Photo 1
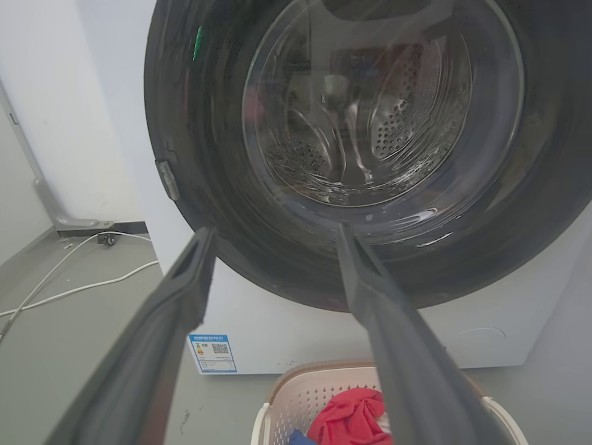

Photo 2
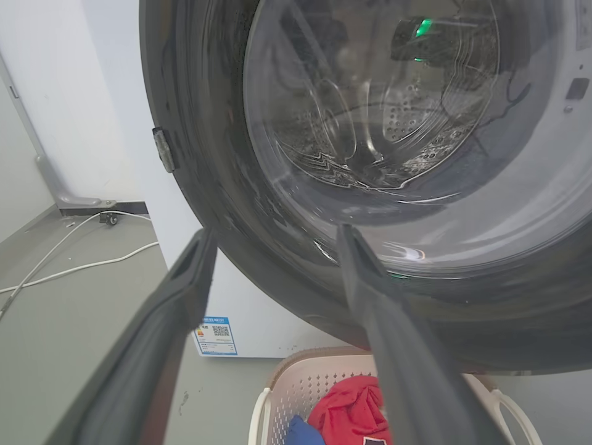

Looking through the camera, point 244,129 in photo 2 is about 33.1 centimeters away.
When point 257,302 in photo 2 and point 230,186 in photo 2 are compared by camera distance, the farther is point 257,302 in photo 2.
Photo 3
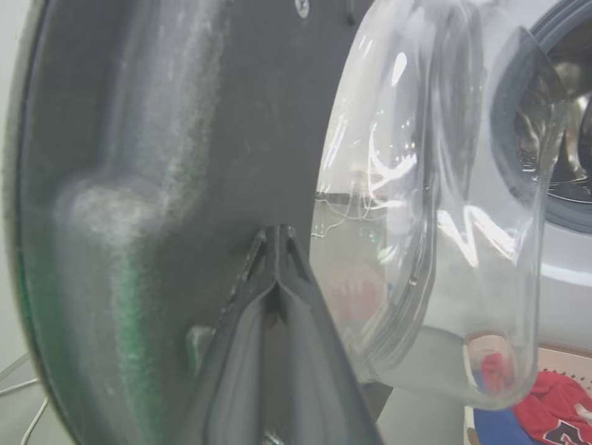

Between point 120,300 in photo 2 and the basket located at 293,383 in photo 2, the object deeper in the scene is point 120,300 in photo 2.
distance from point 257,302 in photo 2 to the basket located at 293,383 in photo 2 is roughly 13.0 centimeters
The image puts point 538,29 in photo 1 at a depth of 26.4 centimeters.
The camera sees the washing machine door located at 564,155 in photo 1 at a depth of 31.0 centimeters.
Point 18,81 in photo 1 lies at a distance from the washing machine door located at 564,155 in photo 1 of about 130.3 centimeters.
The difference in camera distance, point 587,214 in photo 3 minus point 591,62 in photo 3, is 8.2 centimeters.
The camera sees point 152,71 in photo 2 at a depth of 27.1 centimeters.
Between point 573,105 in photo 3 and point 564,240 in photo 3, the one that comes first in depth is point 573,105 in photo 3.
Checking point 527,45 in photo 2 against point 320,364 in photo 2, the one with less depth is point 527,45 in photo 2.
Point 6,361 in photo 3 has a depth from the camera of 69.1 centimeters.
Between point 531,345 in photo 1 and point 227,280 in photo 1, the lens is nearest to point 227,280 in photo 1.
